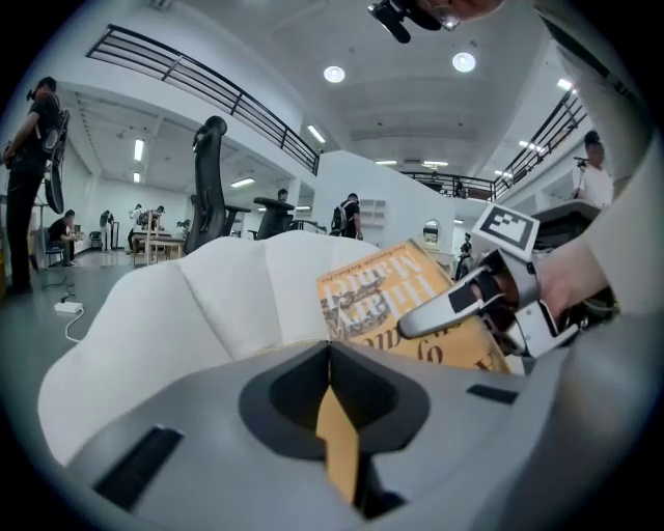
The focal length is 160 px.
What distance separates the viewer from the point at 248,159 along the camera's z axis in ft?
10.090

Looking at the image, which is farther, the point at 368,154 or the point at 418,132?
the point at 368,154

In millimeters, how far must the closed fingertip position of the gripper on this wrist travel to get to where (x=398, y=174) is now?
4373

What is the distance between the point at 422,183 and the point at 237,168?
5.727 m

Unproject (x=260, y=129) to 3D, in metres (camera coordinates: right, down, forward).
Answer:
(-1.574, -3.063, 2.651)

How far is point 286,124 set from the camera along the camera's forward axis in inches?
121.48

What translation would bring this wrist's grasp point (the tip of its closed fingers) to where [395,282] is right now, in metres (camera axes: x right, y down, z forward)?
(0.080, -0.031, 0.094)

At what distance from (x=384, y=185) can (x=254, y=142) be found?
3096mm

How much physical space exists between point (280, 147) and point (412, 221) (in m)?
3.611

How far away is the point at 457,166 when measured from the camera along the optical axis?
5.579m

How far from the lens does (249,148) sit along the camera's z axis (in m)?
2.427

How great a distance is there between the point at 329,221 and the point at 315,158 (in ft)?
7.558

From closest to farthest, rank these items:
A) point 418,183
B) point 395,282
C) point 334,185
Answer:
point 395,282 → point 418,183 → point 334,185

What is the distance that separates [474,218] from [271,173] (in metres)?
6.692

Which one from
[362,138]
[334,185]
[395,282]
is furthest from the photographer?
[362,138]

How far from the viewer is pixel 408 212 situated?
3.355 metres

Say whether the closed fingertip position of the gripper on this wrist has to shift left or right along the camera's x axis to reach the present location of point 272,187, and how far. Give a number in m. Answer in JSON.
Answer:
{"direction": "left", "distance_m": 2.007}

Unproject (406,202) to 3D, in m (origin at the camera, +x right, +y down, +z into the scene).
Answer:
(1.771, -1.508, 3.366)

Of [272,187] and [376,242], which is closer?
[376,242]

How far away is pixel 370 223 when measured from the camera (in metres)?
3.699

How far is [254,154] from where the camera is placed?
262.5 cm

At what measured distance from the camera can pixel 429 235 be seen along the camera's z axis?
357.6 centimetres

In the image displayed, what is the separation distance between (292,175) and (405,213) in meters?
2.966

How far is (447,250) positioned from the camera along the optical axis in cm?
306.7

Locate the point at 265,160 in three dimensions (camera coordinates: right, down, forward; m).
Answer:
(-1.452, -2.320, 2.891)

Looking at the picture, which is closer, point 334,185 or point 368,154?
point 334,185
